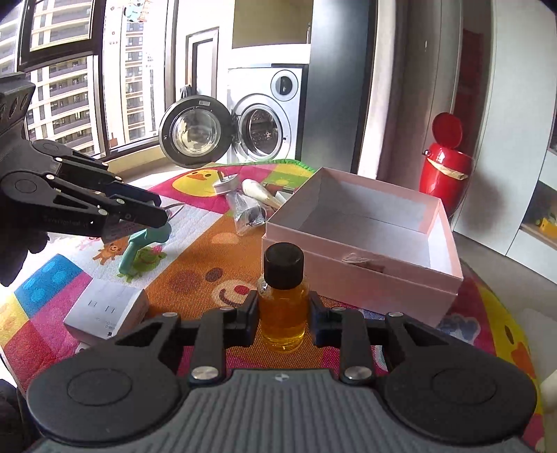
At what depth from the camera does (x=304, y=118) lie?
4.294 ft

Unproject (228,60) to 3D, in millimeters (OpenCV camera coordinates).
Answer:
(-373, -1182, 1446)

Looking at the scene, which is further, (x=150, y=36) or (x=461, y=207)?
(x=150, y=36)

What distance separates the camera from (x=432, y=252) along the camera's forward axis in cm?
31.7

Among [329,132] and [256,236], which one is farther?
[329,132]

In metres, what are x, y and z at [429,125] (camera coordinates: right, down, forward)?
(0.771, -0.581, 1.128)

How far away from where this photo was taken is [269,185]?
48.8 cm

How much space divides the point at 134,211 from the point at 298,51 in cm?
140.1

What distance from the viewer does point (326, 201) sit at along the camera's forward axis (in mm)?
420

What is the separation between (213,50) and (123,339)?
6.744 ft

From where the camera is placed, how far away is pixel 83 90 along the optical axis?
139.4 centimetres

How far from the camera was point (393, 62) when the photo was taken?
90.4 centimetres

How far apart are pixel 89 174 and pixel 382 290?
0.291 meters

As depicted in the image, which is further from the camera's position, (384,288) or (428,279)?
(384,288)

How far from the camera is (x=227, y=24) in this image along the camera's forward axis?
4.322 ft

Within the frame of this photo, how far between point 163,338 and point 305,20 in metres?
2.289

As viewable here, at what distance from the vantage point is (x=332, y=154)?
4.295 ft

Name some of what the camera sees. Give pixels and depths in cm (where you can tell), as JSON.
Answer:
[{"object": "small amber bottle", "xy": [284, 310], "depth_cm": 11.8}, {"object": "washing machine", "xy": [265, 129], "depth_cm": 158.8}, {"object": "colourful play mat", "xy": [216, 251], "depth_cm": 31.6}, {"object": "teal handheld fan", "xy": [156, 233]}, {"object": "white box", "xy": [104, 308], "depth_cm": 19.1}]
